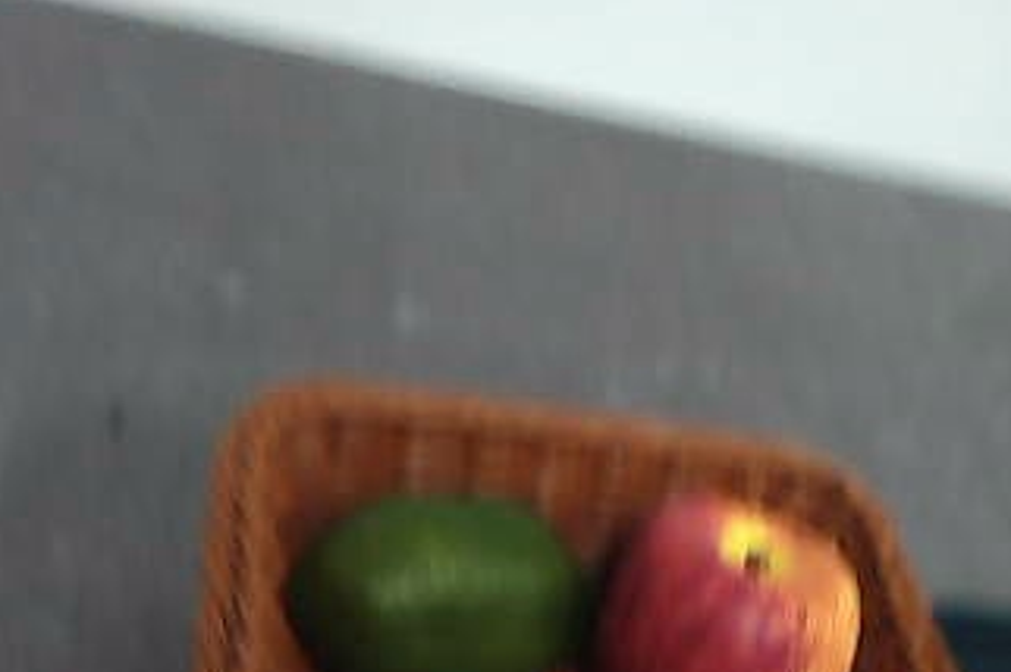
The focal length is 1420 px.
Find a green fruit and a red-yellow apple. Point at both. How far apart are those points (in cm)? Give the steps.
Green fruit: pixel (425, 601), depth ≈ 36.2 cm
Red-yellow apple: pixel (733, 607), depth ≈ 36.5 cm
Difference in the image plane ≈ 7.8 cm
Depth difference = 36.5 − 36.2 = 0.3 cm
Straight-line distance = √(difference in the image plane² + depth difference²) = √(7.8² + 0.3²) = 7.8 cm
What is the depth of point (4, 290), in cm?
48.5
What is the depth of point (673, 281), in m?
0.622
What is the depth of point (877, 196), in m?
0.750
